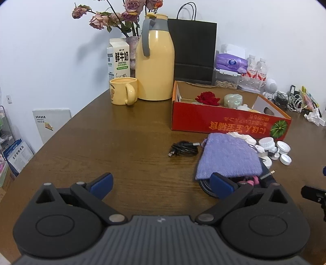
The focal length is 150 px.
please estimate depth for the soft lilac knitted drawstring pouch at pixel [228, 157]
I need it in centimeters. 23.1
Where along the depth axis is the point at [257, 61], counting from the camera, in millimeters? 619
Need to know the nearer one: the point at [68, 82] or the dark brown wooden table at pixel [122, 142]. dark brown wooden table at pixel [122, 142]
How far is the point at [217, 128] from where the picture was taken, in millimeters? 339
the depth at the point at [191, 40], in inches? 20.9
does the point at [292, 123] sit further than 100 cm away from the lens No.
